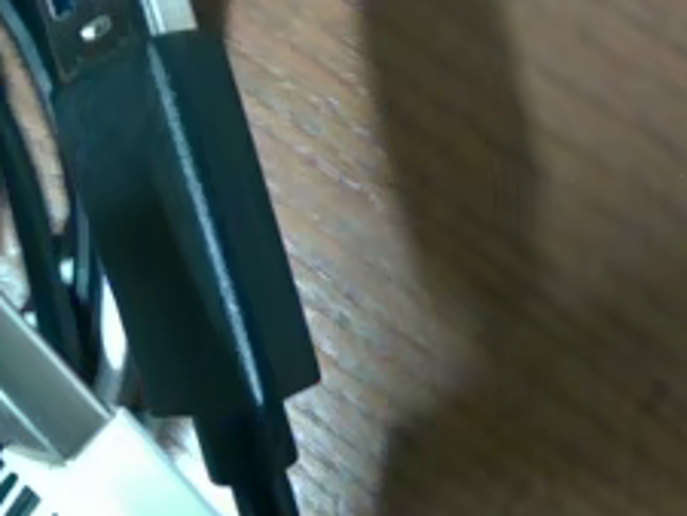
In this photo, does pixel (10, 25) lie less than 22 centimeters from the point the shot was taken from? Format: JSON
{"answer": true}

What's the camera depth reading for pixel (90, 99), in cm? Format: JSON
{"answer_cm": 9.2}

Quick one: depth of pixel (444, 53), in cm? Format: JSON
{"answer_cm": 12.4}

